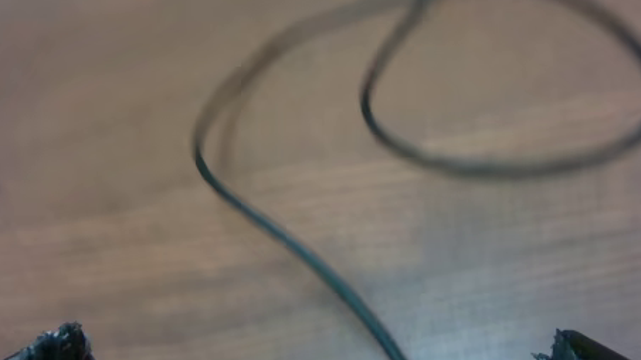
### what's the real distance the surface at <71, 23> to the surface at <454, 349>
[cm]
50.6 cm

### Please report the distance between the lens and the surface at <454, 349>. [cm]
17.1 cm

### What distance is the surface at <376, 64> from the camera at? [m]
0.295 m

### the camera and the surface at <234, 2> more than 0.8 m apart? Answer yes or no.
no

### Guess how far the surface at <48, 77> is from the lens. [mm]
424 mm

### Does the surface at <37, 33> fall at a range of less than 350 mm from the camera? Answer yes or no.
no

